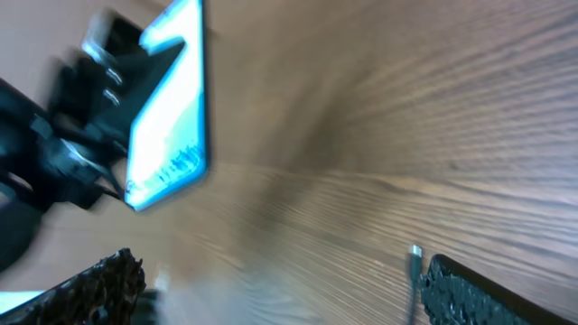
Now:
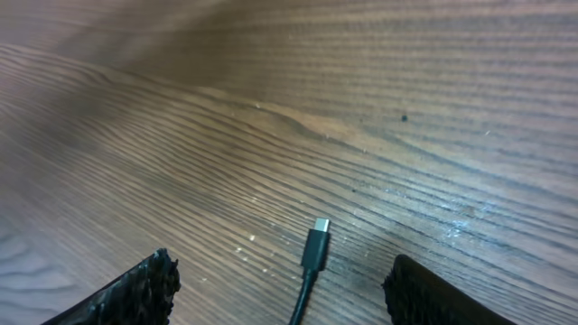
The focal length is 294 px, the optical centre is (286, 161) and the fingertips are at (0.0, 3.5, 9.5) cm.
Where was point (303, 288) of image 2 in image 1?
[412, 291]
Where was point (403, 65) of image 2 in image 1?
[445, 126]
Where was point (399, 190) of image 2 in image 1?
[458, 218]
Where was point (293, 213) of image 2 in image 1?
[396, 243]
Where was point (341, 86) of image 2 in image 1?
[408, 151]
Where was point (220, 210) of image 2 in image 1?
[356, 248]
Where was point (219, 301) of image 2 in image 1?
[368, 303]
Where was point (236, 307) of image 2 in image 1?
[377, 305]
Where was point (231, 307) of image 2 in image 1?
[375, 306]
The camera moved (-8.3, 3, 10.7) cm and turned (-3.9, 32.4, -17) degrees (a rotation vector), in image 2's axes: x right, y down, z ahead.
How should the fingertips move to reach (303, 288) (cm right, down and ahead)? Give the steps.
Match in image 1: (412, 291)
Lens distortion: small
With the camera's turn undone = (412, 291) rotated by (3.9, -32.4, 17) degrees = (202, 268)
Shift in x = 202 - 303 = -101 px
Pixels from centre = 202 - 286 = -84 px
Depth = (focal length * move right - pixels from centre * move ahead) / shift = (294 * (-8.3) - (-84) * 10.7) / (-101) = (-2440.2 - (-898.8)) / (-101) = -1541.4 / (-101) = 15.3 cm
Right of the camera = (x - centre x) * depth / focal length = (303 - 286) * 15.3 / 294 = 0.9 cm
Down from the camera = (y - centre y) * depth / focal length = (288 - 161) * 15.3 / 294 = 6.6 cm
From the fingertips = (right, down, depth) - fingertips = (0.9, 6.6, 15.3) - (0.0, 3.5, 9.5) = (0.9, 3.1, 5.8) cm
Between the fingers? no
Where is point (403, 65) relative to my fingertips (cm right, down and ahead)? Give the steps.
Match in image 1: (445, 126)
Lens distortion: small
With the camera's turn undone = (445, 126) rotated by (3.9, -32.4, 17) degrees = (274, 130)
Shift in x = 274 - 403 = -129 px
Pixels from centre = 274 - 286 = -12 px
Depth = (focal length * move right - pixels from centre * move ahead) / shift = (294 * (-8.3) - (-12) * 10.7) / (-129) = (-2440.2 - (-128.4)) / (-129) = -2311.8 / (-129) = 17.9 cm
Right of the camera = (x - centre x) * depth / focal length = (403 - 286) * 17.9 / 294 = 7.1 cm
Down from the camera = (y - centre y) * depth / focal length = (65 - 161) * 17.9 / 294 = -5.8 cm
From the fingertips = (right, down, depth) - fingertips = (7.1, -5.8, 17.9) - (0.0, 3.5, 9.5) = (7.1, -9.3, 8.4) cm
Between the fingers? no
